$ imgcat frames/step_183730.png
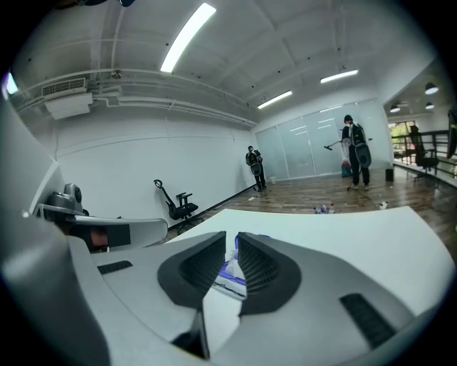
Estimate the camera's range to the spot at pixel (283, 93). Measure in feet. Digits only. 7.9
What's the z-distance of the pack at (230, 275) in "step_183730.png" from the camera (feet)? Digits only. 0.6
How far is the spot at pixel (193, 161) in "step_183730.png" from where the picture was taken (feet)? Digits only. 8.7
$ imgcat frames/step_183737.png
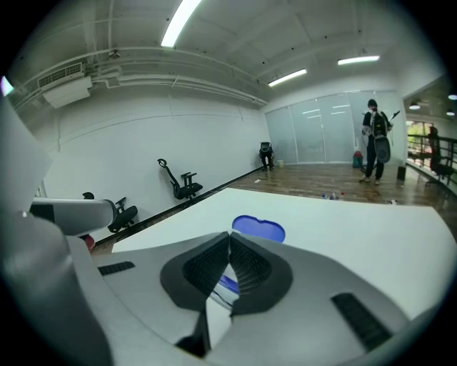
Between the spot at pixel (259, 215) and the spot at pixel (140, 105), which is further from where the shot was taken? spot at pixel (140, 105)
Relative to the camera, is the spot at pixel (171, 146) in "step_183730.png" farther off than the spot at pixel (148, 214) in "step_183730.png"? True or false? true
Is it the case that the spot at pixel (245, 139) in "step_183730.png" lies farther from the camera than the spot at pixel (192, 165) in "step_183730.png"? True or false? true
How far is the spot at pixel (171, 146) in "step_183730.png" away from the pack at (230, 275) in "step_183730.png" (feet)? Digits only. 8.9
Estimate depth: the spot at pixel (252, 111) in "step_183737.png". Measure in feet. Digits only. 12.5
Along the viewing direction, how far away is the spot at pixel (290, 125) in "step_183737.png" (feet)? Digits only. 11.3
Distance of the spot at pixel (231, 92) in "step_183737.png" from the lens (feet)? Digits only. 8.5
